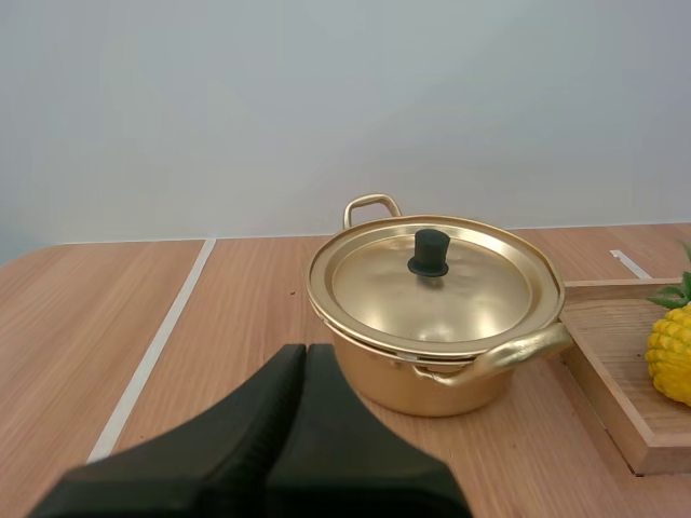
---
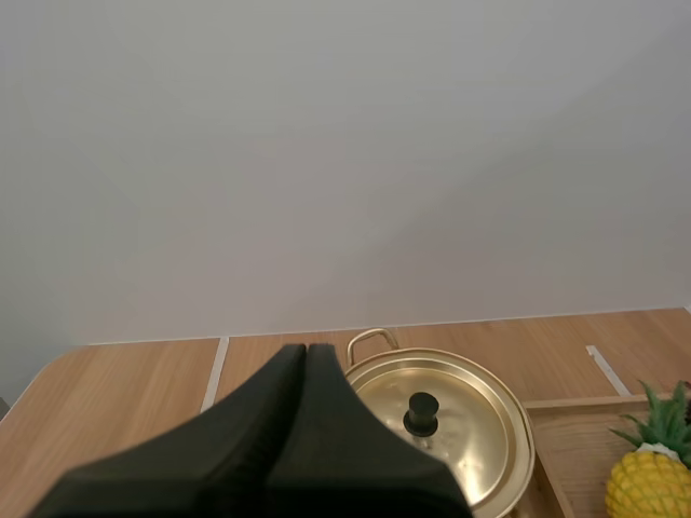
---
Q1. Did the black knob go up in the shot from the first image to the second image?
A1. no

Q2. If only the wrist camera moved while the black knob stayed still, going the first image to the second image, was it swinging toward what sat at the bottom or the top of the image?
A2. the top

